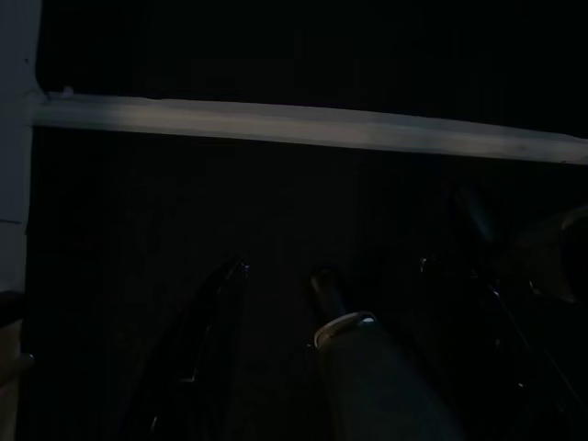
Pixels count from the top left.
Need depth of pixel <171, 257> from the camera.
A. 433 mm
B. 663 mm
B. 663 mm
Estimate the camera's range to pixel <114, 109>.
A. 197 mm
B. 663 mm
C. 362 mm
B. 663 mm
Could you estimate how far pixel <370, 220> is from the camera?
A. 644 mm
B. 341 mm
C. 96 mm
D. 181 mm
A. 644 mm
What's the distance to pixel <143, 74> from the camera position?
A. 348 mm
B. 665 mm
B. 665 mm
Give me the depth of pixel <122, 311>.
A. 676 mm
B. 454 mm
A. 676 mm
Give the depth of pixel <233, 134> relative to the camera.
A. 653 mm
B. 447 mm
A. 653 mm
